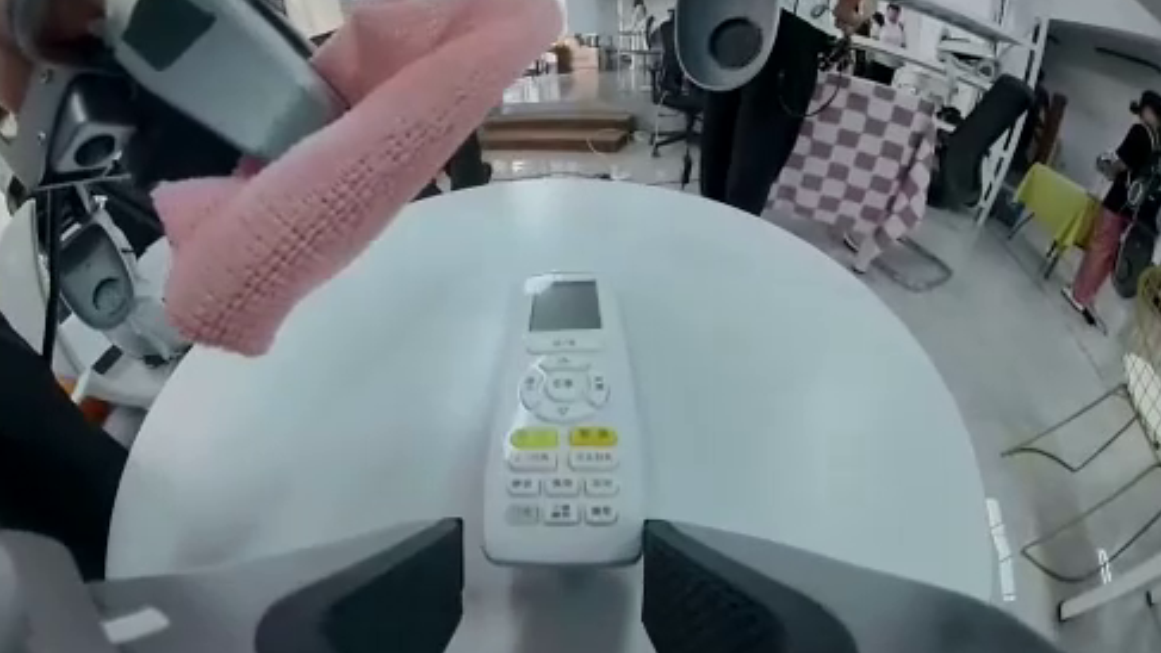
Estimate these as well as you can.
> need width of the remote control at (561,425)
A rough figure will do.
approximately 53mm
